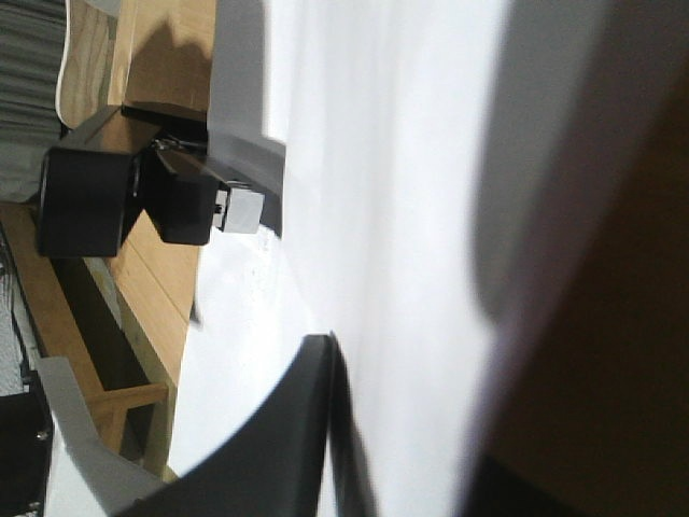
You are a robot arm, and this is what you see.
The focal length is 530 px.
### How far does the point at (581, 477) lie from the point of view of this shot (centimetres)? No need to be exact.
11 cm

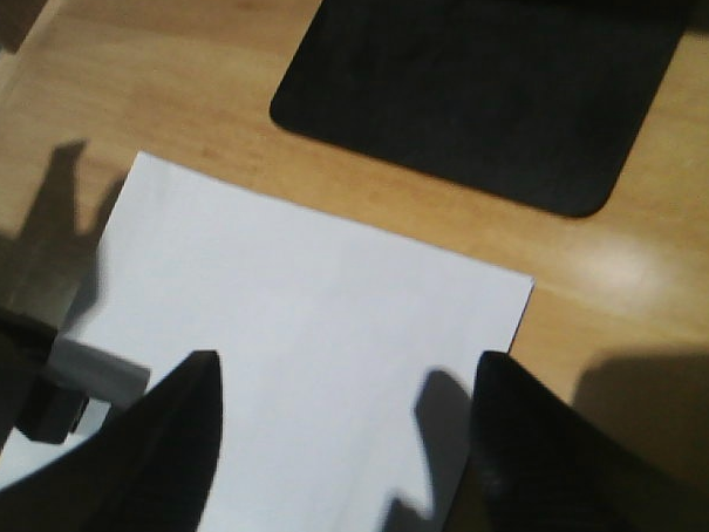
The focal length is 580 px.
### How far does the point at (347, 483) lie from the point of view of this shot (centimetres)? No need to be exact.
24 cm

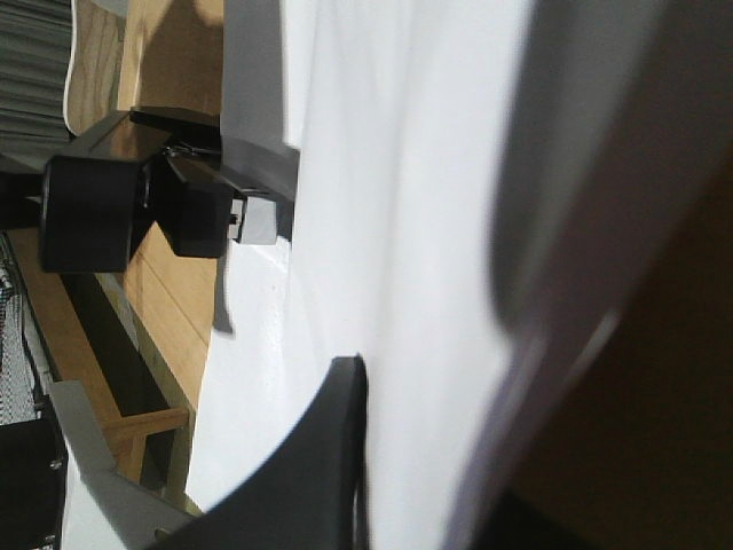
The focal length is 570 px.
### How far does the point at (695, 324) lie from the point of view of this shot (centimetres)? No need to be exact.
10 cm

